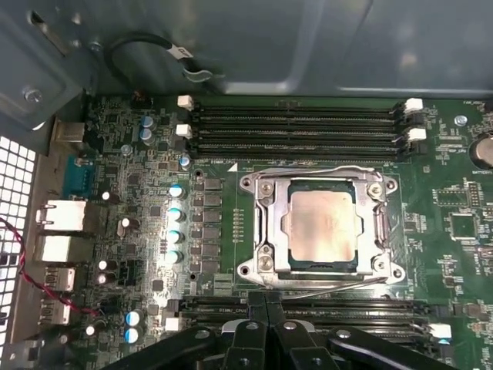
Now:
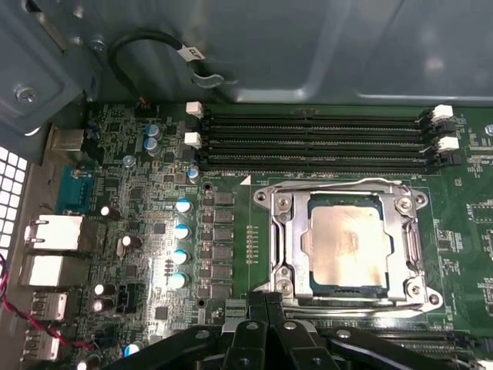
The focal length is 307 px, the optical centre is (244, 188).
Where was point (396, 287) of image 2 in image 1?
[364, 263]
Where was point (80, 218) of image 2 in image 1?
[84, 203]
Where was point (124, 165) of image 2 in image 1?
[122, 153]
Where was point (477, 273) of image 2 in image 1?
[437, 250]
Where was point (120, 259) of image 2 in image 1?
[121, 238]
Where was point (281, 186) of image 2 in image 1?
[265, 172]
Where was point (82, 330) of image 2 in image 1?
[89, 300]
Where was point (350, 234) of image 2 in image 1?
[325, 216]
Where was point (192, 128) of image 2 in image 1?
[184, 120]
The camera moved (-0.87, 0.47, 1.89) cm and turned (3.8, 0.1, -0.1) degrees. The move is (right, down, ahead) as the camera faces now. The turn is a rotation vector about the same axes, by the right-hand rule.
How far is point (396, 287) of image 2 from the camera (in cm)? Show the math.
In image 1: (364, 263)
Lens distortion: small
With the camera's turn undone = (364, 263) rotated by (-3.8, -0.1, 0.1) degrees = (365, 285)
Shift in x = 365 - 396 = -31 px
Pixels from centre = 365 - 244 = 121 px
Depth = (focal length · move right - pixels from centre · move ahead) / shift = (307 · (-0.87) - 121 · 1.89) / (-31) = (-267.09 - 228.69) / (-31) = -495.78 / (-31) = 16.0 cm
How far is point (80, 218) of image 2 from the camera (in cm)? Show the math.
In image 1: (84, 203)
Lens distortion: small
With the camera's turn undone = (84, 203) rotated by (-3.8, -0.1, 0.1) degrees = (82, 223)
Shift in y = 223 - 218 = 5 px, too small to triangulate
Estimated depth ≈ 15.0 cm
